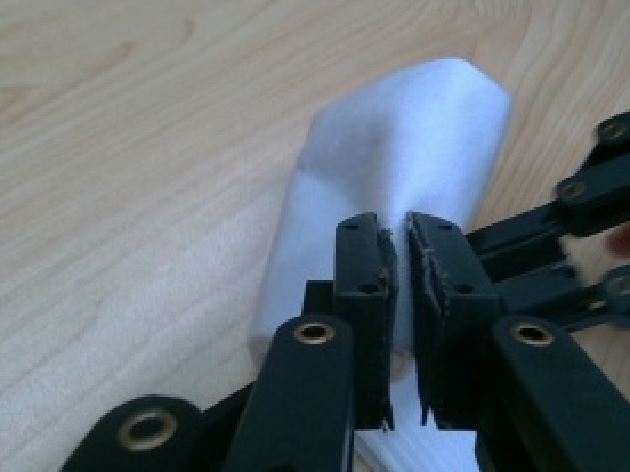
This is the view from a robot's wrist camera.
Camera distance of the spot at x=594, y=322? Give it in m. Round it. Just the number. 0.12
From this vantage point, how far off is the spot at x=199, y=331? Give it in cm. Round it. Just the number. 15
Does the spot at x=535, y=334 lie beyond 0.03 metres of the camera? Yes.
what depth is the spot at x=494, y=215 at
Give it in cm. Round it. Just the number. 21
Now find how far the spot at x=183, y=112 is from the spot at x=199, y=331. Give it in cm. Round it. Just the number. 9
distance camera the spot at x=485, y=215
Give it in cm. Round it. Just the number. 20
